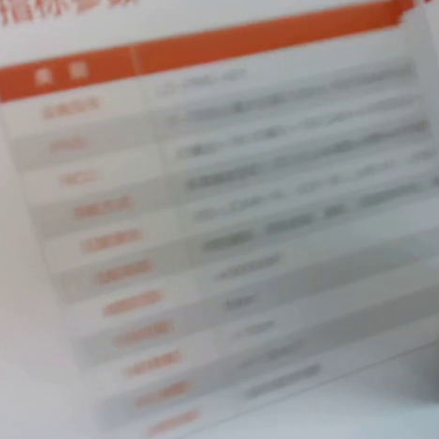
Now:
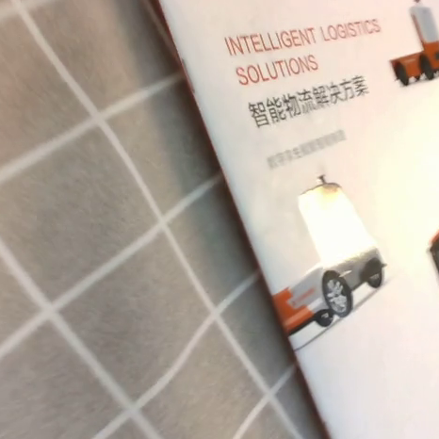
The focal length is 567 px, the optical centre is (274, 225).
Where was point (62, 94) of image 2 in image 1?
out of view
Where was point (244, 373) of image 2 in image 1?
out of view
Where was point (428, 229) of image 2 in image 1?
out of view
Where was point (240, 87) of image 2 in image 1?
out of view
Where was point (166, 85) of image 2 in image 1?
out of view
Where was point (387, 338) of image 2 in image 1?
out of view
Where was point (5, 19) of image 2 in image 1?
out of view
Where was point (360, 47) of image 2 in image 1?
out of view
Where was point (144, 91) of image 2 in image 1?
out of view
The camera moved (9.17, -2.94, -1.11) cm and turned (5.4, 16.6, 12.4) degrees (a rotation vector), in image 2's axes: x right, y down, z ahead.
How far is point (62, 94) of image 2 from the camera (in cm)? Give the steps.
In image 1: out of view, so can't triangulate
Depth by eye ≈ 20.0 cm
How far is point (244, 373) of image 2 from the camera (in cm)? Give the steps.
In image 1: out of view, so can't triangulate
Depth by eye ≈ 22.6 cm
